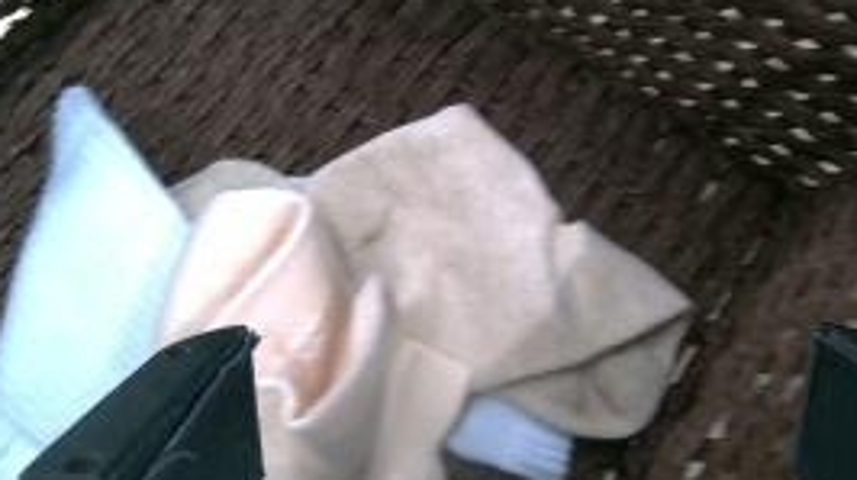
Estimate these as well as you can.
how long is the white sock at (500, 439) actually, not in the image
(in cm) 3.4 centimeters
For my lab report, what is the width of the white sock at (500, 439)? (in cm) 1.7 centimeters
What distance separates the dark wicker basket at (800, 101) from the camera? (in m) 0.200 meters
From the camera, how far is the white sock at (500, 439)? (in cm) 20.6 centimeters
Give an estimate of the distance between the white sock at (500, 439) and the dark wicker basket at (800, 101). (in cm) 13.1 centimeters
